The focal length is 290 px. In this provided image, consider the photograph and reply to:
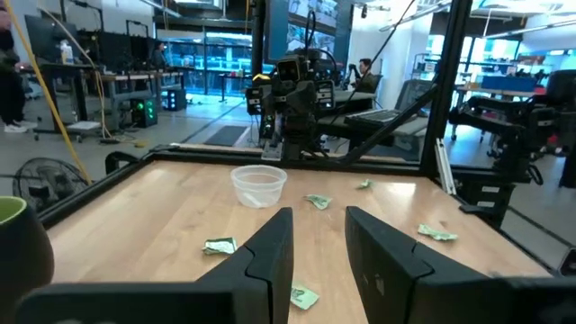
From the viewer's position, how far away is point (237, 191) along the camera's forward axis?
0.543 metres

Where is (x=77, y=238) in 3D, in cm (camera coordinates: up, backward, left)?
(-10.5, -41.1, 30.3)

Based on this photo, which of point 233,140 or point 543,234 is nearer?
point 543,234

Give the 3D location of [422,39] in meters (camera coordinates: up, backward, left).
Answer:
(1.988, -4.558, -2.084)

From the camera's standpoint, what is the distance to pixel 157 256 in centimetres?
38.5

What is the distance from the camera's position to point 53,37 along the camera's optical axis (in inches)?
149.87

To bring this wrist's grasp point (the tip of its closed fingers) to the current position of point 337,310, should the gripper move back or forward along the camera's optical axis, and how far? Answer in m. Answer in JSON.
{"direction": "forward", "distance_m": 0.207}

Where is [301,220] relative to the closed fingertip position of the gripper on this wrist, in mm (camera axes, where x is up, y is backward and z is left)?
(-77, -395, -10)

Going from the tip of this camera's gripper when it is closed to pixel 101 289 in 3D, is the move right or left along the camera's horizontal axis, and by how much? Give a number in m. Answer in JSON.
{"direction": "left", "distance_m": 0.033}

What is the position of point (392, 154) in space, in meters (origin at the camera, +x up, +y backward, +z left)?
(0.040, -1.063, -0.374)

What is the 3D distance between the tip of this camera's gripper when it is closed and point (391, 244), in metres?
0.039

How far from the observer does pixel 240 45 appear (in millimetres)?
5203

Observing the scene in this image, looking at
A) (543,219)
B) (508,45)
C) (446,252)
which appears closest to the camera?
(446,252)

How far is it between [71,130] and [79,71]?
32.72 inches

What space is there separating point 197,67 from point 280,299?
5815mm

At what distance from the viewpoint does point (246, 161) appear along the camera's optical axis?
774 mm

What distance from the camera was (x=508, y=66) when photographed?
4.386 meters

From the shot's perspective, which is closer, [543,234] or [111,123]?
[543,234]

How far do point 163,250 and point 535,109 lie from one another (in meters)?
0.881

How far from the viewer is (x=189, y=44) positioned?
5192 mm

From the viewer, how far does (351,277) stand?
371 mm

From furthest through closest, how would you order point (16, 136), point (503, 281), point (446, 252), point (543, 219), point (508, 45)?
point (508, 45), point (16, 136), point (543, 219), point (446, 252), point (503, 281)

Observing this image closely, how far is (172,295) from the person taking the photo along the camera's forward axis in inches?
1.36

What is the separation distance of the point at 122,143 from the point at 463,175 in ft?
13.339

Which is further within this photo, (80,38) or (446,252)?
(80,38)

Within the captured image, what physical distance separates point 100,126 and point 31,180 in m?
3.022

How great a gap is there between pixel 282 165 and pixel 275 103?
20.9 cm
